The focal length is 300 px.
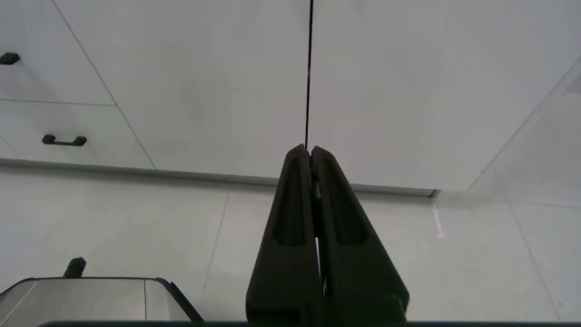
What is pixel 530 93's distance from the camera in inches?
17.48

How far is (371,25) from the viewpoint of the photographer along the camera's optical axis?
394 millimetres

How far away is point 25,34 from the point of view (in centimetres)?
48.2

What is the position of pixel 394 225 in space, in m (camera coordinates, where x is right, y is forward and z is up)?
(0.258, 0.733, -0.149)

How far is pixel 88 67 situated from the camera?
515 mm

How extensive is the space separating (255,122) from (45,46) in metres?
0.368

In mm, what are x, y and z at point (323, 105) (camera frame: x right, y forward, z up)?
(58, 508, 101)

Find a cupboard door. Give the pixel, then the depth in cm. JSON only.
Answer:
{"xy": [408, 82], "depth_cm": 45.3}

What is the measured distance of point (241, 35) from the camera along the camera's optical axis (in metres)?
0.429

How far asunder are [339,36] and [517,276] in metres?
0.658

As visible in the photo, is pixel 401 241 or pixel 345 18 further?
pixel 401 241

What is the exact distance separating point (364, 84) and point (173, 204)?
0.577 meters

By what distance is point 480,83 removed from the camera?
1.444 ft

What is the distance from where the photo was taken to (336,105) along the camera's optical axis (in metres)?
0.505

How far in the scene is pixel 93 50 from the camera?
484mm

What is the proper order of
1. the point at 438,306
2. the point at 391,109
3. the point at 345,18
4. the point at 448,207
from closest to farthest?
the point at 345,18 < the point at 391,109 < the point at 438,306 < the point at 448,207

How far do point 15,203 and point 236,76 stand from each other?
776 mm

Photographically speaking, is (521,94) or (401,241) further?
(401,241)
